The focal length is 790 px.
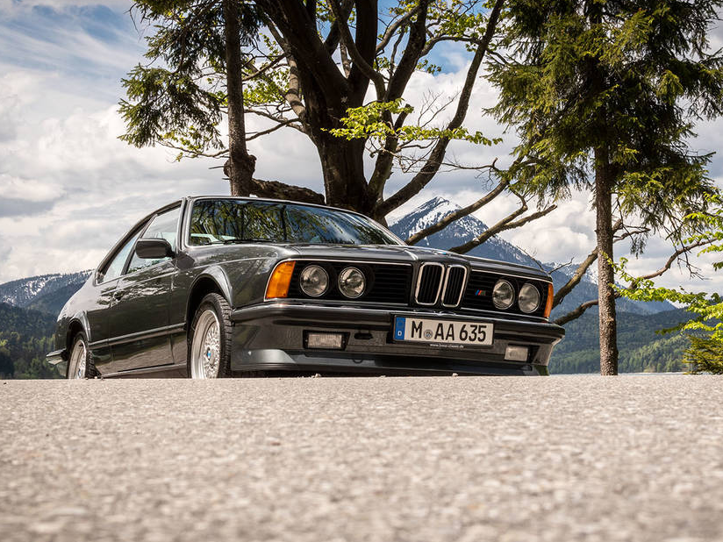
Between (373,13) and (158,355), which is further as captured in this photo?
(373,13)

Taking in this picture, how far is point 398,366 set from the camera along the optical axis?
17.1 ft

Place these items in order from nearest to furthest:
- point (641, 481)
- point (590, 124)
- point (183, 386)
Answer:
point (641, 481) → point (183, 386) → point (590, 124)

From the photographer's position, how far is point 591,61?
16.0 meters

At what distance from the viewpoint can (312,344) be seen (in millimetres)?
5026

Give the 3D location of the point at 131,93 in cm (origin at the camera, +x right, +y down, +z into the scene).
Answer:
(-485, -374, 1717)

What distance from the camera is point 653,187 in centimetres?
1556

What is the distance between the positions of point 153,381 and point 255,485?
11.5 feet

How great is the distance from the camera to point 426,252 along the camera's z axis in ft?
18.6

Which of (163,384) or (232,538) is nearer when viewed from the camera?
(232,538)

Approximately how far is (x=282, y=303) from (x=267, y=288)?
0.16 meters

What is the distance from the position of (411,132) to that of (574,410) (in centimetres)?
1161

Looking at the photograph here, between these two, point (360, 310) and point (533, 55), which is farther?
point (533, 55)

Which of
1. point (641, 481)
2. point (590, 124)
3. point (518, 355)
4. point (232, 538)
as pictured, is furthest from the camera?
point (590, 124)

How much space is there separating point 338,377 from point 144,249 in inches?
72.2

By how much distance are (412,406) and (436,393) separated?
532 mm

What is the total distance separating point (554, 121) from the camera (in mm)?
16033

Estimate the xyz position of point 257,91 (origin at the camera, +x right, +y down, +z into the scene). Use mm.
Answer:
(-2766, -4791, 21544)

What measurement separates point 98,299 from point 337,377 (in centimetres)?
326

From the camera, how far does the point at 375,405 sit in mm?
3208

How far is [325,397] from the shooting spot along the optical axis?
354 centimetres

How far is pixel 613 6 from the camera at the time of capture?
16196 mm

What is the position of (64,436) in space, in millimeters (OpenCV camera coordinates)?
(-969, 542, 2650)
